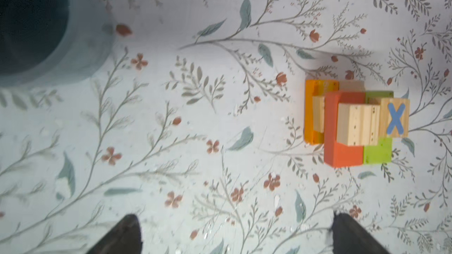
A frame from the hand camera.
- If this photo were flipped vertically, which side of the yellow wood block @ (394, 117) would the teal cup appear on, right or left?
- left
- To keep the yellow wood block @ (394, 117) from colliding with the teal cup, which sideways direction in the image should it not be moved, right or left?
- left
